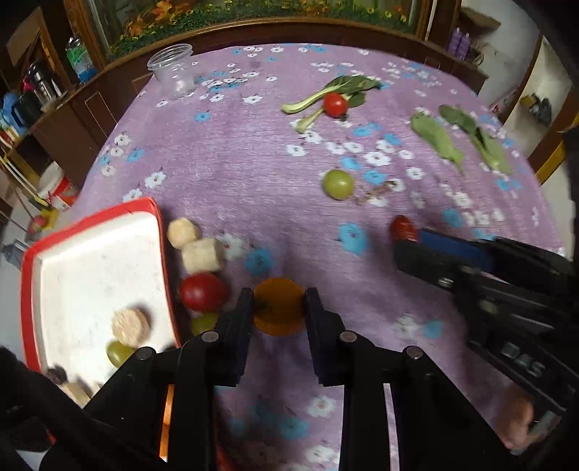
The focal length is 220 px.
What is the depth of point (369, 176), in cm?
20.7
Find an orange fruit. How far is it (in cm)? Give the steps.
Pixel: (279, 290)
Endpoints: (278, 277), (278, 336)
Apparent size = 336 - 277 = 59 px
Real size ~ 3.5 cm
Depth = focal length * real size / apparent size = 220 * 3.5 / 59 = 13.1 cm
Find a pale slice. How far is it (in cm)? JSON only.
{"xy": [131, 326], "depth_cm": 12.8}
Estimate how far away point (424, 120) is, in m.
0.249
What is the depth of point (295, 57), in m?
0.352
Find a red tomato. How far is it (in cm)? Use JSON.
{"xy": [203, 292], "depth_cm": 14.1}
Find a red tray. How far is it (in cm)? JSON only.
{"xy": [91, 261], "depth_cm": 16.4}
